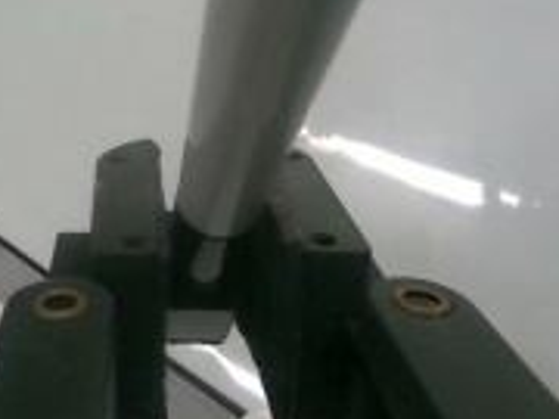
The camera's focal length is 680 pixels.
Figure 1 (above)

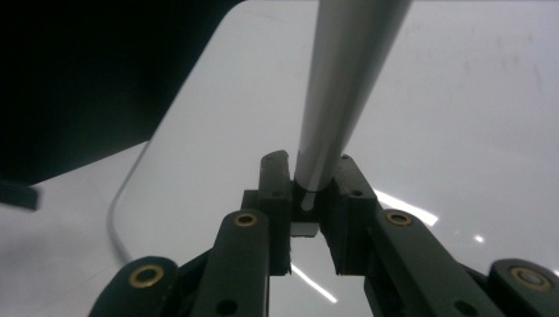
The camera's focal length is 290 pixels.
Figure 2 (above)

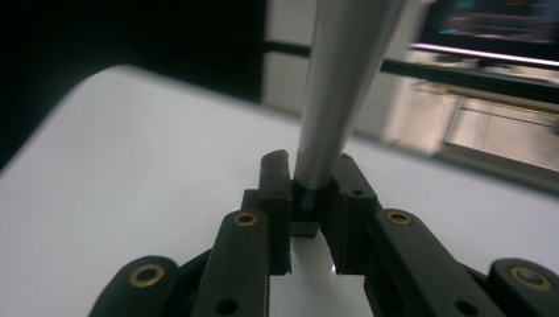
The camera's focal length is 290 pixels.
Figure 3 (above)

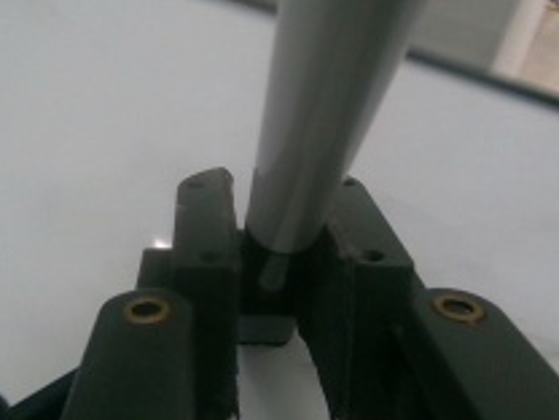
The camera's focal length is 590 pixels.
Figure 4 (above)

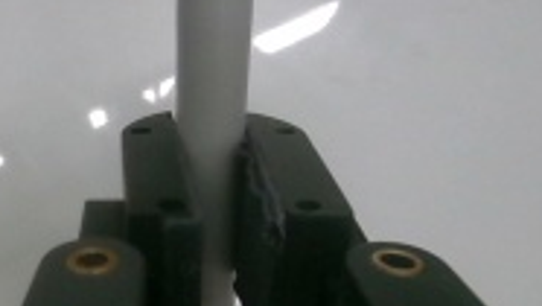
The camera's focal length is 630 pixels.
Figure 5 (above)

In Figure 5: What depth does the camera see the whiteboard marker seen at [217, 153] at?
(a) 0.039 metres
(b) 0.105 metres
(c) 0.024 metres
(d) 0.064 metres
(b)
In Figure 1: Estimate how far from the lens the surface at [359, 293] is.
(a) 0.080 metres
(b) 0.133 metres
(a)
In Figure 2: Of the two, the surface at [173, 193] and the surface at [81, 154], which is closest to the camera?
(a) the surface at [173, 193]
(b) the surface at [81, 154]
(a)
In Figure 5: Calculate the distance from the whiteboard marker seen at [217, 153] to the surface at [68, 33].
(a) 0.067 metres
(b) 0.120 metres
(a)
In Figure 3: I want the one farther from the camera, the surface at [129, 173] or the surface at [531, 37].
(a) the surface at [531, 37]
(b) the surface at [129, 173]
(a)
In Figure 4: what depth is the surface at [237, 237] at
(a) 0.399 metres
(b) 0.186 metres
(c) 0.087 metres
(c)
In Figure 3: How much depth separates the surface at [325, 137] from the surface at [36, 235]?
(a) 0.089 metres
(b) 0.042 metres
(a)
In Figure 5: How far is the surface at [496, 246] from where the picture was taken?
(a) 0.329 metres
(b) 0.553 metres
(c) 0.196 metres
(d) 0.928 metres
(c)
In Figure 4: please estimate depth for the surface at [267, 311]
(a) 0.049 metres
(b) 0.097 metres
(b)
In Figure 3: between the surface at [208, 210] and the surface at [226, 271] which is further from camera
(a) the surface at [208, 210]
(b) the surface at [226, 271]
(a)
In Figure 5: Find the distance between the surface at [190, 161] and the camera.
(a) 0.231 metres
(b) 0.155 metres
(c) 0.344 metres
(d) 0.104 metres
(d)
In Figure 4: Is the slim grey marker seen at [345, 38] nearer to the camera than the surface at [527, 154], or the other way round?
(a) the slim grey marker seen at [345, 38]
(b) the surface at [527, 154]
(a)
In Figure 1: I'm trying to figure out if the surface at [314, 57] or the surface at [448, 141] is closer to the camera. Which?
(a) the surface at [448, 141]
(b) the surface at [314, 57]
(b)
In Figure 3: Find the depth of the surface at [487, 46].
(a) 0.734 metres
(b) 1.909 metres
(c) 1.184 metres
(c)
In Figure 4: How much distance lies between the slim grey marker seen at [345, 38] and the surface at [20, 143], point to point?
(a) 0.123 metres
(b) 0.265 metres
(a)
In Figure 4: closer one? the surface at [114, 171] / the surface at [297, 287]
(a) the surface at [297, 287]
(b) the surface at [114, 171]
(a)
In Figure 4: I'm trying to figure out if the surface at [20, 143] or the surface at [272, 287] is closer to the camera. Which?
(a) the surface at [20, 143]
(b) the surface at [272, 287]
(b)
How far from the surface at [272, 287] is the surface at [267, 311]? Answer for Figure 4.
0.005 metres.
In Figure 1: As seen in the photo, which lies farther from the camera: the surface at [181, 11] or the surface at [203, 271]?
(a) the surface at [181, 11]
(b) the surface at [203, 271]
(a)
